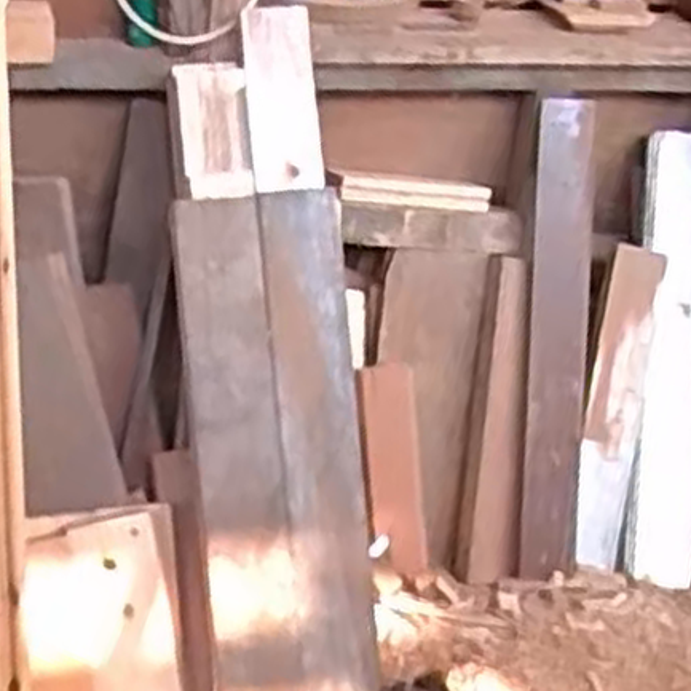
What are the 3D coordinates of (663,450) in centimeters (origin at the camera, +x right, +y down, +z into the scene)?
(49.6, 16.2, 190.5)

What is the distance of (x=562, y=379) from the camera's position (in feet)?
5.82

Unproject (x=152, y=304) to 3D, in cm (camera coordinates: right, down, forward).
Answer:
(-26.6, -5.7, 160.5)

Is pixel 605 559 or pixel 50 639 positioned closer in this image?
pixel 50 639

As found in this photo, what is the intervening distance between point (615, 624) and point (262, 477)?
582mm

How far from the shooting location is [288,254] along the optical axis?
1.47m

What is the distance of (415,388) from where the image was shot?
177.7 centimetres

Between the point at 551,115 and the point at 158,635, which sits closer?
the point at 158,635

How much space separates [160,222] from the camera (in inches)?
63.62

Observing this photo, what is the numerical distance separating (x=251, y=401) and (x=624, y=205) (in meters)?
0.77

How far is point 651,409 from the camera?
1911mm

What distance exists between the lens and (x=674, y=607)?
1.78 m

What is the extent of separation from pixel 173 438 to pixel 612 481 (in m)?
0.68

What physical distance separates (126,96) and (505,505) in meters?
0.83

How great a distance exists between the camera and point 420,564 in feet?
5.97

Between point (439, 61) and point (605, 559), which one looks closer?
point (439, 61)

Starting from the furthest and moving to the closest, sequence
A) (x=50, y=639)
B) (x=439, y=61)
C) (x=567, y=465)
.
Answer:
(x=567, y=465), (x=439, y=61), (x=50, y=639)

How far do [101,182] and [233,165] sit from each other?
0.29 meters

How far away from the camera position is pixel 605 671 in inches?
63.38

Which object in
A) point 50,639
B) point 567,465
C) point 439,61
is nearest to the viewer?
point 50,639

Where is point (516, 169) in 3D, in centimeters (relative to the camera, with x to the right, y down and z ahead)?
(25.5, -26.3, 176.4)

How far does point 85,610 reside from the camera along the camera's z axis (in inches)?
56.62

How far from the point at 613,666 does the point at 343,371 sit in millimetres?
537
